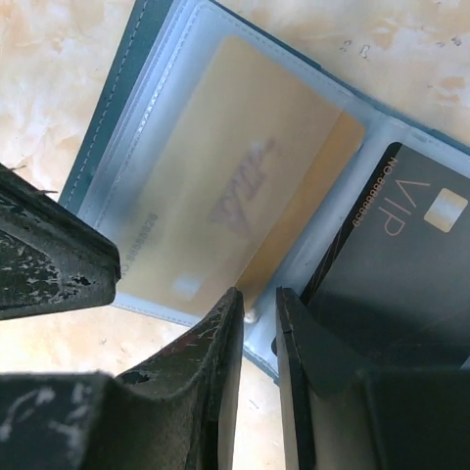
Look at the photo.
Is the gold card at x=264, y=141 sitting left or right of the dark card at x=438, y=250 in the photo?
left
In screen terms, is the gold card at x=264, y=141 up or down from the dark card at x=438, y=250?
up
